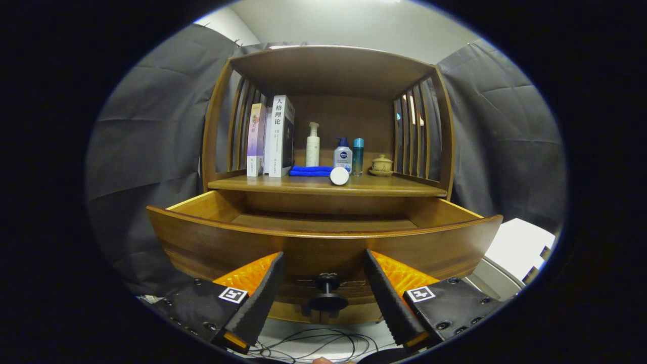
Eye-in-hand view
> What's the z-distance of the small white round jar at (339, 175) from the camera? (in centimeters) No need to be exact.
32 cm
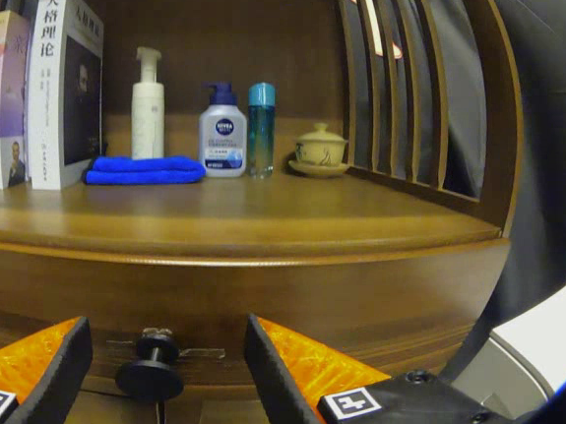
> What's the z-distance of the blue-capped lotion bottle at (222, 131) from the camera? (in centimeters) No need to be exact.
39 cm
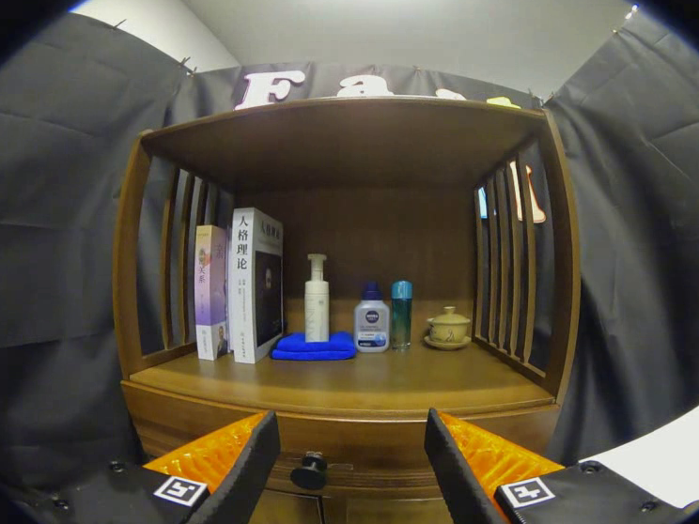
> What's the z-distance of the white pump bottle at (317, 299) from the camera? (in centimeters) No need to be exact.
54 cm
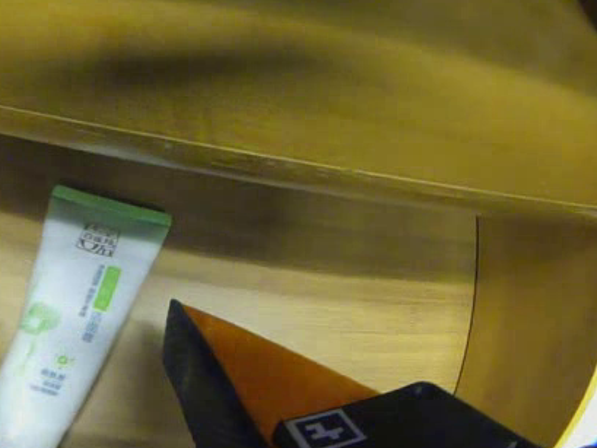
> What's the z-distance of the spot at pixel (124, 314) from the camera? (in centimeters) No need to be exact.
20 cm
